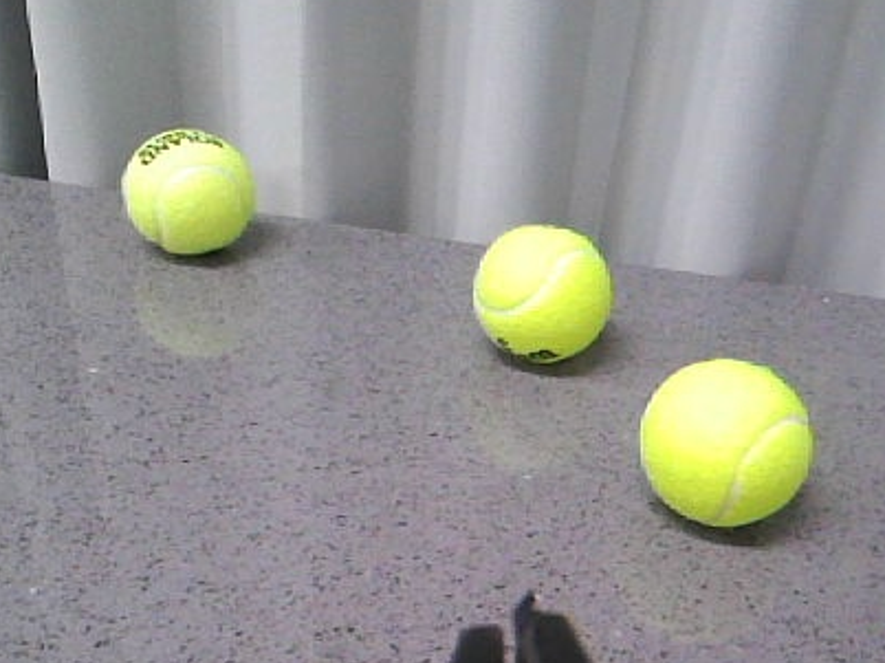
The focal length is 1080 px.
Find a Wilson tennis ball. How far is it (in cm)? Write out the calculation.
Position in the image: (540, 280)
Edge pixels: (542, 225), (542, 362)
Apparent span = 362 - 225 = 137 px
Actual span ~ 6.5 cm
Depth = focal length * actual span / apparent span = 1080 * 6.5 / 137 = 51.2 cm
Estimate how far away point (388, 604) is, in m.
0.383
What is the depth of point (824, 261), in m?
0.675
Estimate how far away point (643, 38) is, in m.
0.613
